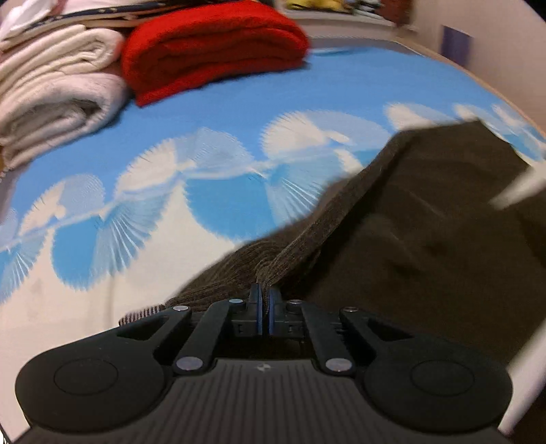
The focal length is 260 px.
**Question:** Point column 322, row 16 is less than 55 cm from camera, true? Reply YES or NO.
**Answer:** NO.

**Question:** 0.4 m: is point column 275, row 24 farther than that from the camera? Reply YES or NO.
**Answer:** YES.

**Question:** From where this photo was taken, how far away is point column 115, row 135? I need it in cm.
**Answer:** ~57.2 cm.

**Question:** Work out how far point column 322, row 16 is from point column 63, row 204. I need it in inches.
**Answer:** ~56.0 in.

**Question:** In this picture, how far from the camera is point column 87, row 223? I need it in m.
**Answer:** ~0.382 m.

